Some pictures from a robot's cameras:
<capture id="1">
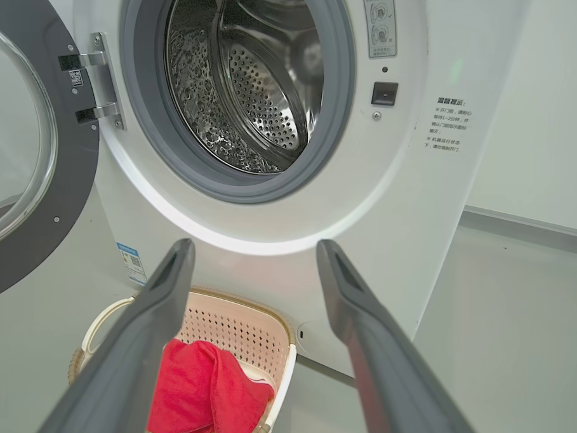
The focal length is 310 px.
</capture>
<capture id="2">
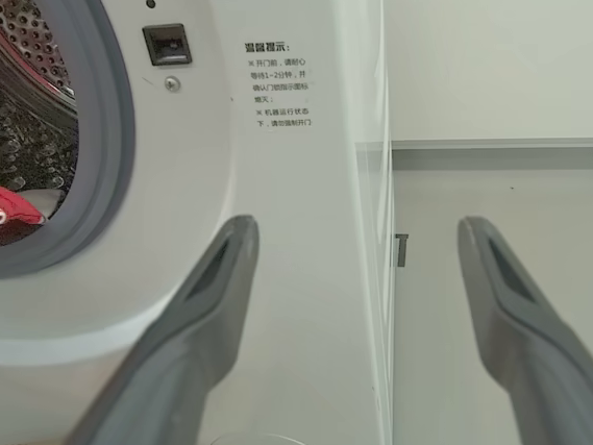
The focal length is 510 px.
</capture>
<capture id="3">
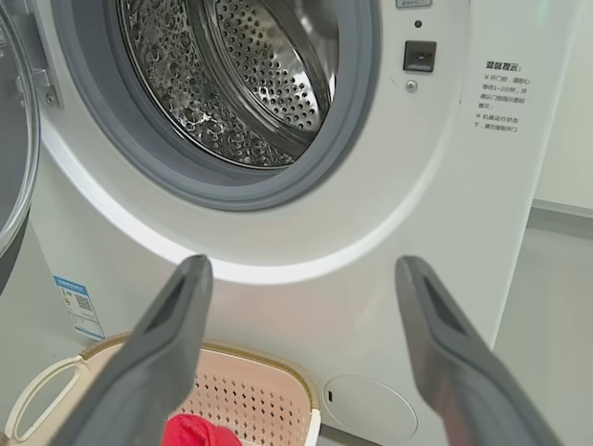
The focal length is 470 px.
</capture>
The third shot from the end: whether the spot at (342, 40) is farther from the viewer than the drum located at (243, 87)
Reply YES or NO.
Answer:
NO.
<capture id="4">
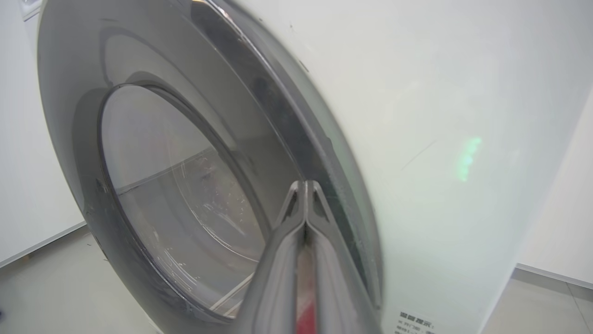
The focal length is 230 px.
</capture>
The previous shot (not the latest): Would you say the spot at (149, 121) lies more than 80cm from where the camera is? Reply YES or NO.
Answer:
NO.
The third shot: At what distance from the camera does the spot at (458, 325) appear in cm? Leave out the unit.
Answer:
9.4
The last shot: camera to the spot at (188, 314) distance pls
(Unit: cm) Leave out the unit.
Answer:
30.3
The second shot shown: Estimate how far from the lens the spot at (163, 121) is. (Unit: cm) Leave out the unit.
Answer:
29.7
